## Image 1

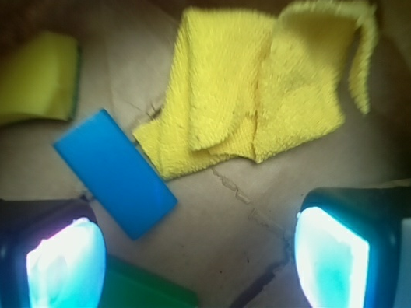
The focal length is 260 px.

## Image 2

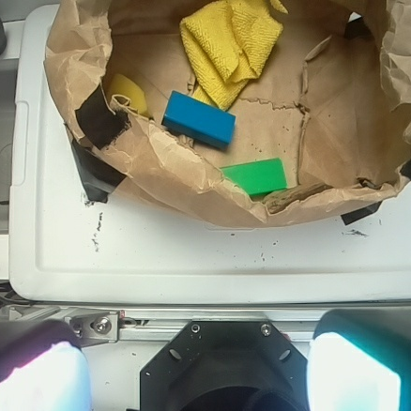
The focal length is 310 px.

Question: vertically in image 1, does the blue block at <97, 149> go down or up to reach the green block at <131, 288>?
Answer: down

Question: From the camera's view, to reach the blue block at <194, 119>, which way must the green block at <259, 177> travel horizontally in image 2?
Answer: left

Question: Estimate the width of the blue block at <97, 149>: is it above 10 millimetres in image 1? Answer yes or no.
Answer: yes

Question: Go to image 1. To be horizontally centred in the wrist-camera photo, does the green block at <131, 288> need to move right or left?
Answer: right

